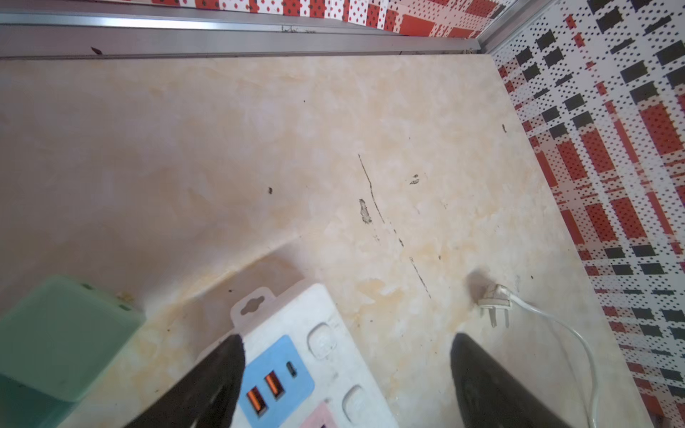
The gap between the jaw tips and the power strip at [310, 385] is about 2.6 inches.
